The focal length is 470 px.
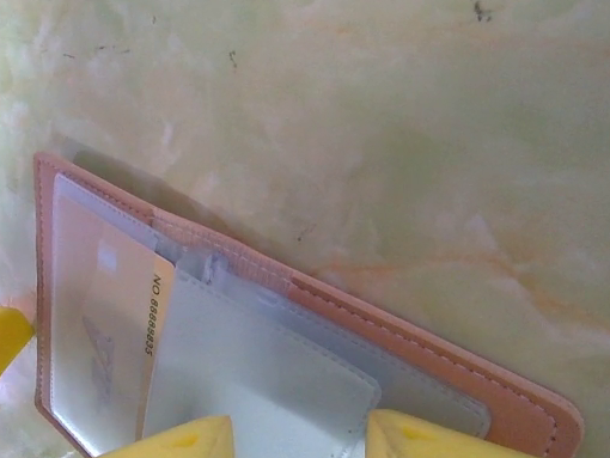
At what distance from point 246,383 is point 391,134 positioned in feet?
0.221

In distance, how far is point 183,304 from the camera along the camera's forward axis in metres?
0.119

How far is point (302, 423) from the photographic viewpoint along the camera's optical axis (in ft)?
0.346

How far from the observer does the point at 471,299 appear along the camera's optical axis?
0.083 m

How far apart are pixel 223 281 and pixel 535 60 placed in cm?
7.8

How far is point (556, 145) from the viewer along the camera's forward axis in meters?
0.073

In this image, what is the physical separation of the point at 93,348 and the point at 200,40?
103mm

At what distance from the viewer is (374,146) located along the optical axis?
3.53 inches

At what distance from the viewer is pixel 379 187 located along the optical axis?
0.090 metres

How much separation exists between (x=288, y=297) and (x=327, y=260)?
0.013m

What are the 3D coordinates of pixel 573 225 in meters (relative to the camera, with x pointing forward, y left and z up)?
(0.073, -0.041, 0.001)

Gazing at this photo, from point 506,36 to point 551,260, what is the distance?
0.036 metres

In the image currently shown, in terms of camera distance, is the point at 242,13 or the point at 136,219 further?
the point at 136,219

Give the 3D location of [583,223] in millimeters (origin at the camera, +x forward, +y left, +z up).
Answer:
(72, -42, 1)

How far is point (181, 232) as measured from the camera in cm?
11.9

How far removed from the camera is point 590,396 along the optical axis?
0.074 m

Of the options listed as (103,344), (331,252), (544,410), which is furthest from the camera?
(103,344)

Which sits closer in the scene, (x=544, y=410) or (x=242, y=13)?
(x=544, y=410)

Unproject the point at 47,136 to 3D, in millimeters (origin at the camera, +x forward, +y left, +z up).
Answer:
(155, 87, 31)

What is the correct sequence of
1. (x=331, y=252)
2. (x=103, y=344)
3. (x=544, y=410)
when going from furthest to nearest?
(x=103, y=344) → (x=331, y=252) → (x=544, y=410)

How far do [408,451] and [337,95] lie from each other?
0.214ft

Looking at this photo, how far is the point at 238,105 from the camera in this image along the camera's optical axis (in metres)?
0.107

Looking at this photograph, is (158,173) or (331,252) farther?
(158,173)
